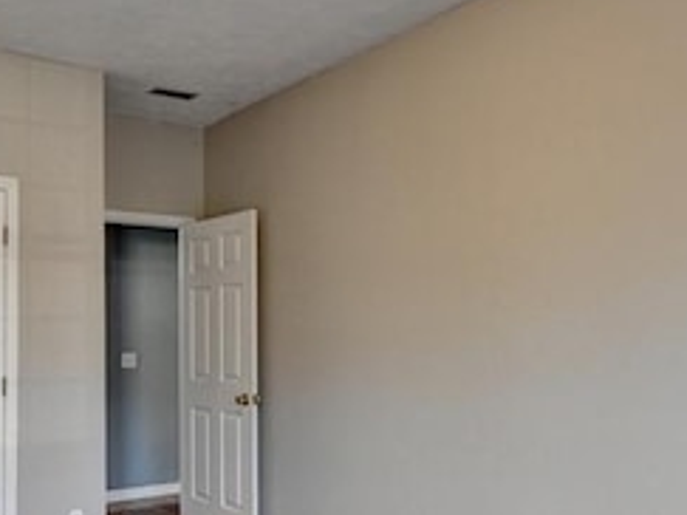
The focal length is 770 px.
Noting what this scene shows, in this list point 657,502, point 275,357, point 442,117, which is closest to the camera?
point 657,502

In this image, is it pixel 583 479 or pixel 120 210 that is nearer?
pixel 583 479

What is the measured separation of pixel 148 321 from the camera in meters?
6.35

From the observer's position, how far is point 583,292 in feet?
10.1

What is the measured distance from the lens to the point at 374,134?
4061mm

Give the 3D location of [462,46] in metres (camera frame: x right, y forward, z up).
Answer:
(0.49, 3.63, 0.90)

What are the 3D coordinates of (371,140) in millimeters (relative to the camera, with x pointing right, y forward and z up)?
(110, 4074, 573)

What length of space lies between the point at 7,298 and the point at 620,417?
280 centimetres

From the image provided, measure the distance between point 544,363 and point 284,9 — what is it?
1892mm

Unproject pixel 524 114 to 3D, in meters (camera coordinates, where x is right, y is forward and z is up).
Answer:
(0.70, 3.35, 0.55)

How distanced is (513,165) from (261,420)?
7.08 feet

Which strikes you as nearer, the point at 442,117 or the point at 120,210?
the point at 442,117

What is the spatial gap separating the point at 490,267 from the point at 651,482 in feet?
3.50

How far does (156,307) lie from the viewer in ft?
21.1

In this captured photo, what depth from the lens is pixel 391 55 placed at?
3.99 metres

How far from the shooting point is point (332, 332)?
13.8 feet

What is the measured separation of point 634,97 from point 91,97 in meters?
2.62

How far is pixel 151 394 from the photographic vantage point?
6.26 metres

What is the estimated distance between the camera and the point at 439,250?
3.66m

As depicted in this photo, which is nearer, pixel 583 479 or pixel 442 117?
pixel 583 479

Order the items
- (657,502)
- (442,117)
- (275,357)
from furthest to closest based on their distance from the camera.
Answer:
1. (275,357)
2. (442,117)
3. (657,502)

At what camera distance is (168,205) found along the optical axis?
16.7ft

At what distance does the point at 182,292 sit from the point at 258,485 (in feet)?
4.62
